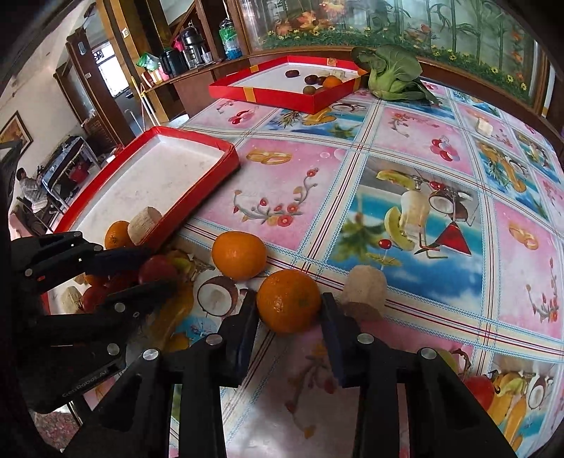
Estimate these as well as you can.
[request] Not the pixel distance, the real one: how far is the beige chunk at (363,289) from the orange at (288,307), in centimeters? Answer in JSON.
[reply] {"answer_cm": 4.0}
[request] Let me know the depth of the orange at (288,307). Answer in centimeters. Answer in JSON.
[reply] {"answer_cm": 10.0}
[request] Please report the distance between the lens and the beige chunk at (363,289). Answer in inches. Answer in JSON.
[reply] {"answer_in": 4.2}
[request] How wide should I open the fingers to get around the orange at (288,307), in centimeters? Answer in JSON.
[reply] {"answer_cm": 3.3}
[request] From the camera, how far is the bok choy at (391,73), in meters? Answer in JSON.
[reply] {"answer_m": 0.230}
